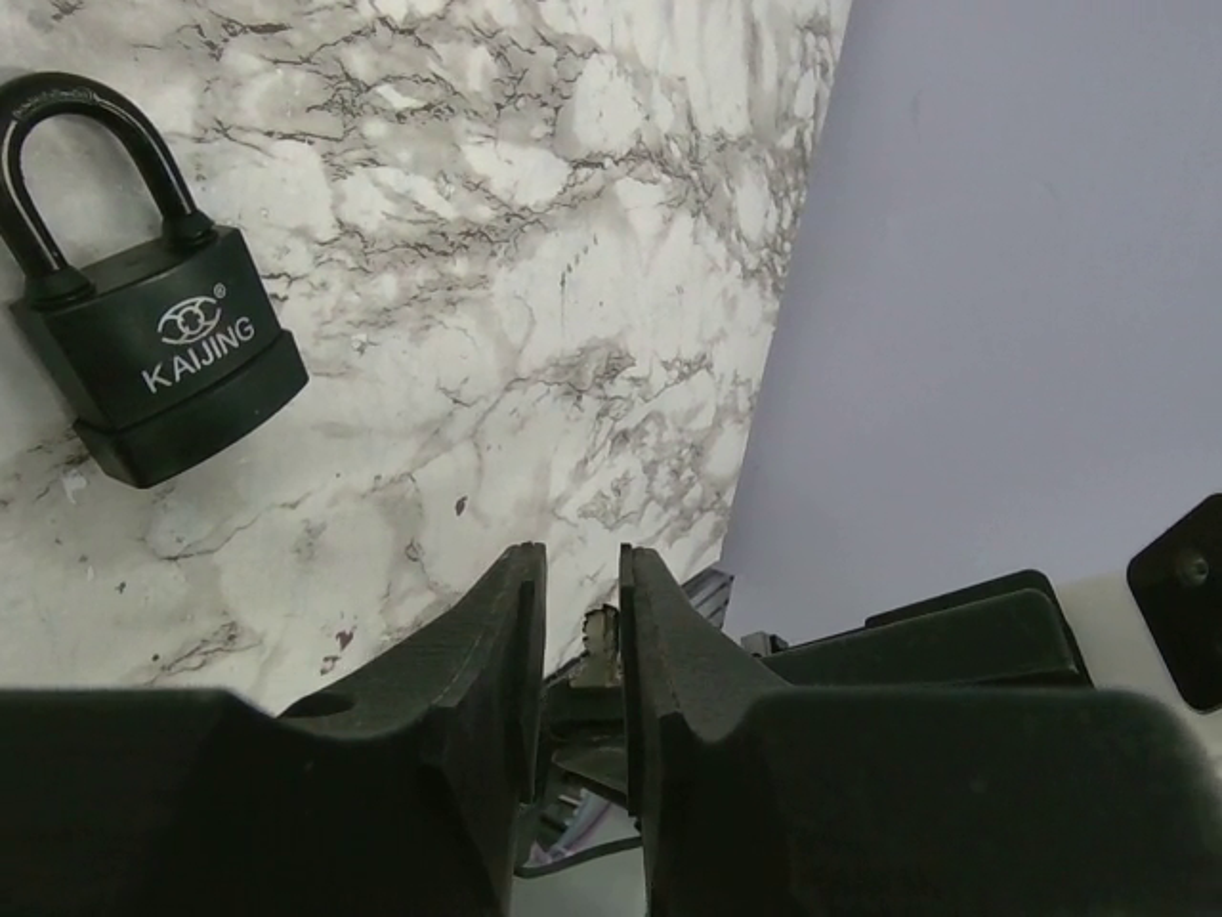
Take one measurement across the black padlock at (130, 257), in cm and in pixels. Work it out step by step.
Physical size ≈ 4.8 cm
Endpoints: (18, 318), (206, 217)
Size in the image = √((206 − 18)² + (318 − 217)²) = 213 px
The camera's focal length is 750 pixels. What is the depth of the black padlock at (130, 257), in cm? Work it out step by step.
Depth = focal length × physical size ÷ size in the image = 750 × 4.8 ÷ 213 = 16.9 cm
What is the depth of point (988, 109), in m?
0.643
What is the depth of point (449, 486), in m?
0.338
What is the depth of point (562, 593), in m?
0.475
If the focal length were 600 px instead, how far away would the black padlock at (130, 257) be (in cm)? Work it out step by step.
Depth = focal length × physical size ÷ size in the image = 600 × 4.8 ÷ 213 = 13.5 cm
